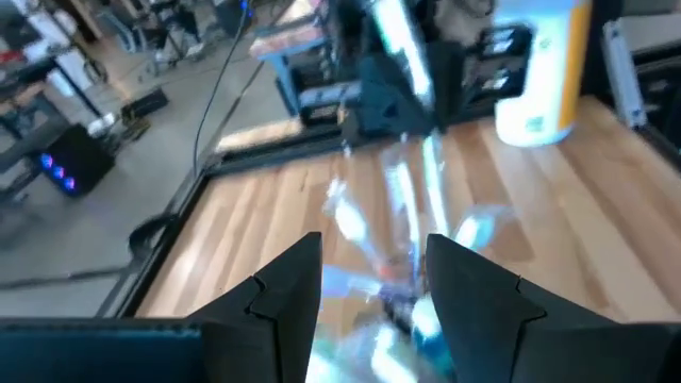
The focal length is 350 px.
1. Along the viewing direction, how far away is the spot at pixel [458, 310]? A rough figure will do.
8 centimetres
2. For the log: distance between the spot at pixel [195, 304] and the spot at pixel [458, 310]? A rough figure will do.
48 centimetres
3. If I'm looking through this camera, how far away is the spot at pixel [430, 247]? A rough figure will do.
10 centimetres
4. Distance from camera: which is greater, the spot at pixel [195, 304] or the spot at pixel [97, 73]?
the spot at pixel [97, 73]
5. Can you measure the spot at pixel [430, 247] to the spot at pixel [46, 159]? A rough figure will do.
375 centimetres
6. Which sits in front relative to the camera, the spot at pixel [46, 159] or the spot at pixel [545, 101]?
the spot at pixel [545, 101]
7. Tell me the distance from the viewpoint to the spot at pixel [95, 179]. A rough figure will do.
318 centimetres
